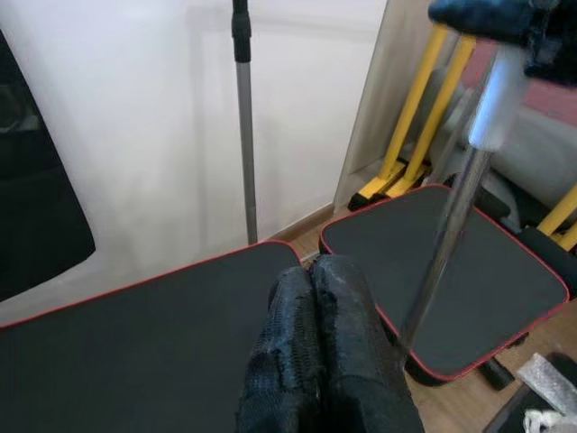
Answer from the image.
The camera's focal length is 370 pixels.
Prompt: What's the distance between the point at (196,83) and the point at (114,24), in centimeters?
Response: 15.8 cm

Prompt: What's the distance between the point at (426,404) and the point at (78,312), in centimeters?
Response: 81.0 cm

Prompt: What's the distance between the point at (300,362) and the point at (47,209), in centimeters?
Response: 56.6 cm

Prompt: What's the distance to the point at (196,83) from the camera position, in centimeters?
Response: 61.4 cm

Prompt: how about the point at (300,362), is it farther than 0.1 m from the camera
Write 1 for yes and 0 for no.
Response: 0

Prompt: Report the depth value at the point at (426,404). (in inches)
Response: 34.6 in

